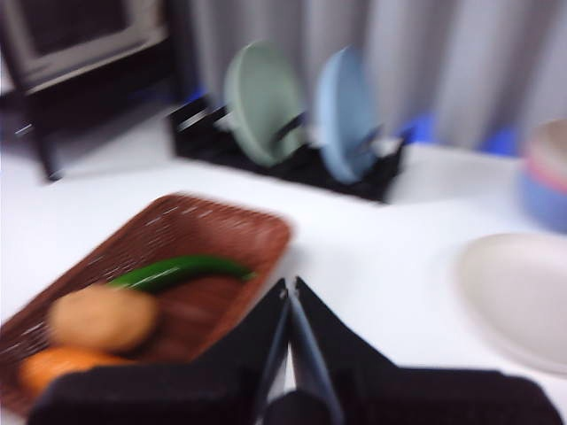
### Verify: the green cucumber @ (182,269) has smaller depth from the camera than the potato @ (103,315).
no

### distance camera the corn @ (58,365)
approx. 32.5 cm

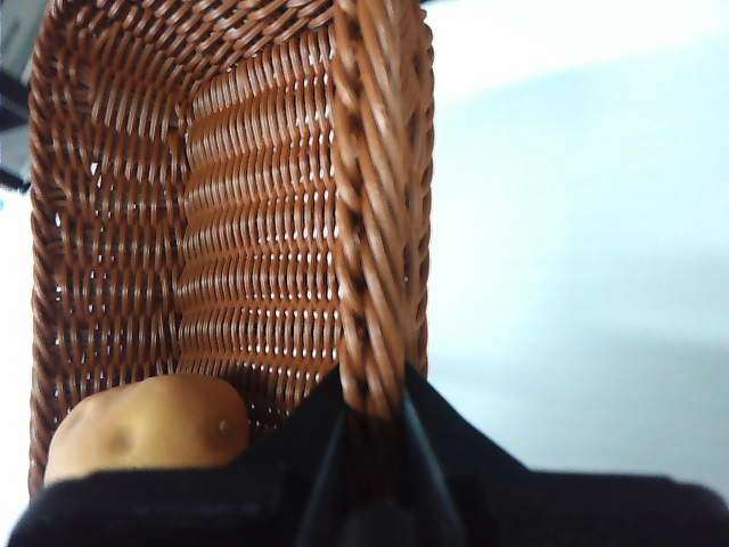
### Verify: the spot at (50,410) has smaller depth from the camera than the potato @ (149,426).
no

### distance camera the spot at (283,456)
approx. 8.4 cm

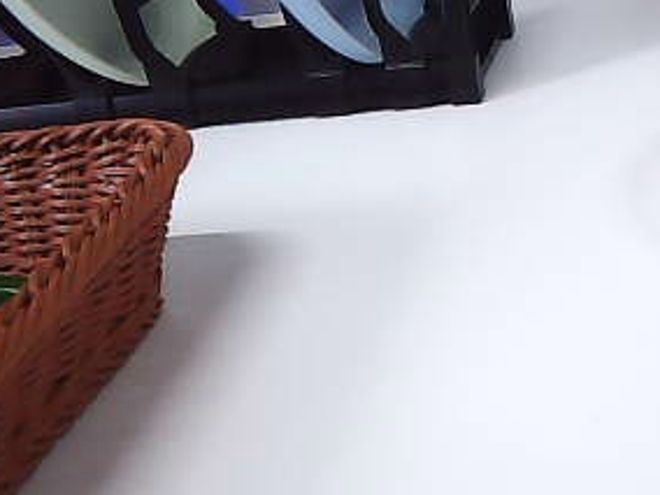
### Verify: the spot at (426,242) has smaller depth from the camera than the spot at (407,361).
no

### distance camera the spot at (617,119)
approx. 51.8 cm

